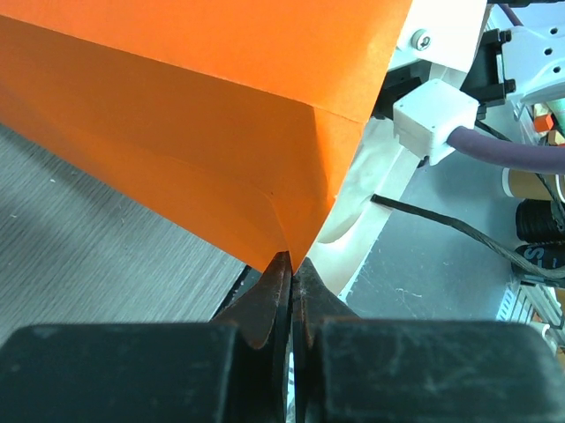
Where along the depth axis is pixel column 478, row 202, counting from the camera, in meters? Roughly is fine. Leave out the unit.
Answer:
0.62
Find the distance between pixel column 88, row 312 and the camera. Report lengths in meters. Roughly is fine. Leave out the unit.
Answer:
0.30
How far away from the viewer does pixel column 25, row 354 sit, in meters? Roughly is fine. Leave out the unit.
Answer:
0.03
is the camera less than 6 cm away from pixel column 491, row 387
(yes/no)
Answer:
yes
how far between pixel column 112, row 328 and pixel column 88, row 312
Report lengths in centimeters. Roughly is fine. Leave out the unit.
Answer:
30
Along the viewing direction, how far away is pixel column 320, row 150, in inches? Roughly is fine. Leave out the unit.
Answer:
4
